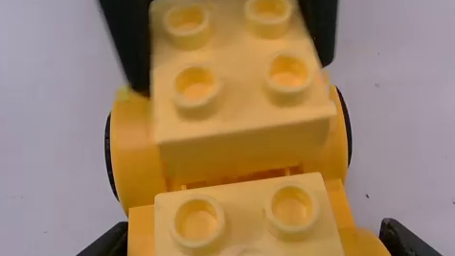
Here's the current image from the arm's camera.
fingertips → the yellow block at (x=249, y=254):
3.2 cm
